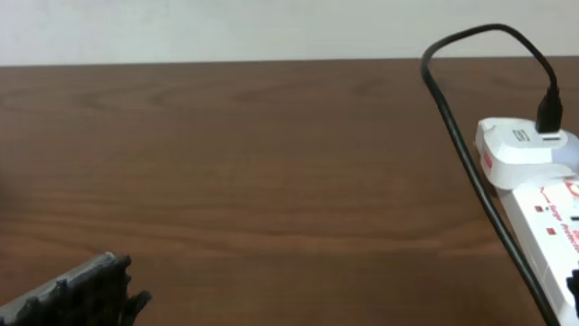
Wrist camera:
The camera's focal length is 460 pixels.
Are my fingertips within 60 cm of the white adapter? Yep.
